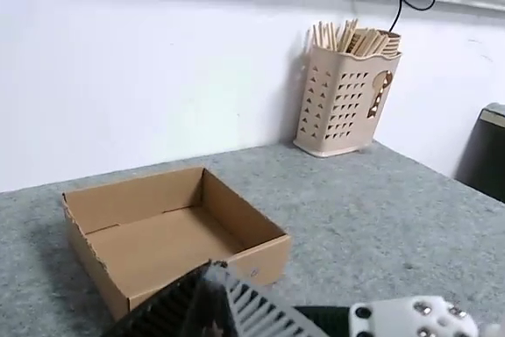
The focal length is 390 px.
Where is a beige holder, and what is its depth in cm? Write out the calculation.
Location: (346, 85)
Opposite edges: (337, 153), (355, 56)
Span in the image = √((355 - 337)² + (153 - 56)²) = 99 px
Physical span ≈ 14.6 cm
Distance from the camera = focal length × physical span / span in the image = 390 × 14.6 / 99 = 57.5 cm
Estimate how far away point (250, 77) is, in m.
0.555
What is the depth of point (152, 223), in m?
0.416
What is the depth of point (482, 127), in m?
1.029
